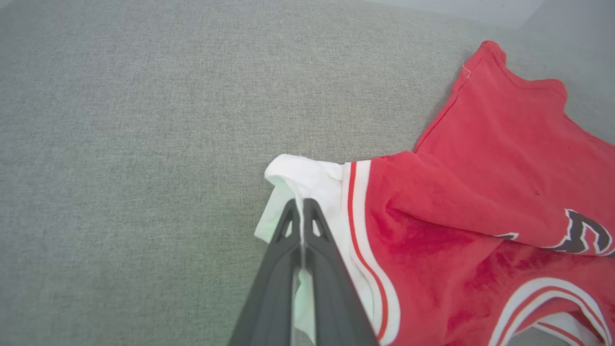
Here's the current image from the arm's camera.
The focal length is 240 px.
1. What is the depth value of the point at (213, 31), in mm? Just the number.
243
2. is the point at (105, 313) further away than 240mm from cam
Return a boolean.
False
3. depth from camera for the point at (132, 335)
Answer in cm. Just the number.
13.2
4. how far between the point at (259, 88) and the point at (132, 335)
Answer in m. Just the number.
0.195
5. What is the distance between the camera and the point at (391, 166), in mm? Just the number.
169
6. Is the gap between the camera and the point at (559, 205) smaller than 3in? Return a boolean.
False
